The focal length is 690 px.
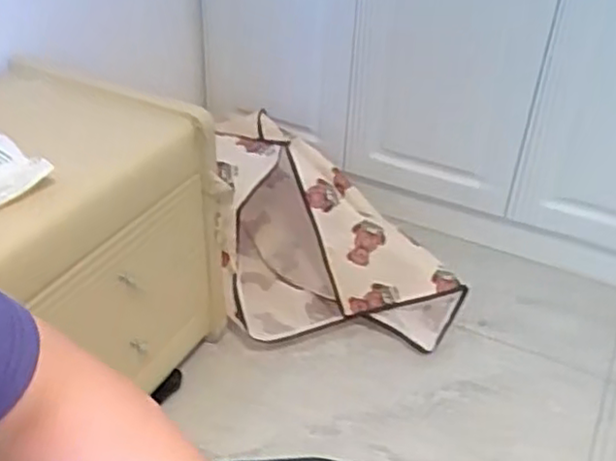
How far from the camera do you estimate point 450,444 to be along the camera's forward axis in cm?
117.8

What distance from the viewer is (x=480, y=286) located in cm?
146.7

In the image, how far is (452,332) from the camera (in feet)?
4.553

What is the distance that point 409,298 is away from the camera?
4.414ft

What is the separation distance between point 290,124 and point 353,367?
0.647 meters

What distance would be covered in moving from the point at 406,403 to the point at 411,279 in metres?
0.231

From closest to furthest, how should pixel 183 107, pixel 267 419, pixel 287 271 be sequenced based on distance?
1. pixel 183 107
2. pixel 267 419
3. pixel 287 271

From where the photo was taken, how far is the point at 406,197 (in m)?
1.660

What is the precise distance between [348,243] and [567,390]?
0.482m

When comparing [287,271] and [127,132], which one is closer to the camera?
[127,132]

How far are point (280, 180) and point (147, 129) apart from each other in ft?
1.369

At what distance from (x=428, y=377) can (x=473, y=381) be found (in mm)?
84

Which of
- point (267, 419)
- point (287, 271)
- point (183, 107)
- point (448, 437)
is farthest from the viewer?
point (287, 271)

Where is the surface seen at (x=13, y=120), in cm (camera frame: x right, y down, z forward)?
(-52.0, -19.4, 121.7)

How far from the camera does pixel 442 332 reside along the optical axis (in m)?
1.364

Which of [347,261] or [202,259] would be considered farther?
[347,261]

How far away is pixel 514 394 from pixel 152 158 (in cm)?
77.1

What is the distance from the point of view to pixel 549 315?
4.696 ft

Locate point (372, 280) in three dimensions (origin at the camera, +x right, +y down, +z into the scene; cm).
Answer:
(12.4, 9.7, 134.3)

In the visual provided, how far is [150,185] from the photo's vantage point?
45.90 inches

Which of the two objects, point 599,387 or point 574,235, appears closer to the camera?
point 599,387

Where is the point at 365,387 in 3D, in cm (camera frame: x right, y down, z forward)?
(10.6, 29.2, 128.4)

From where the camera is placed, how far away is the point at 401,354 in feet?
4.437
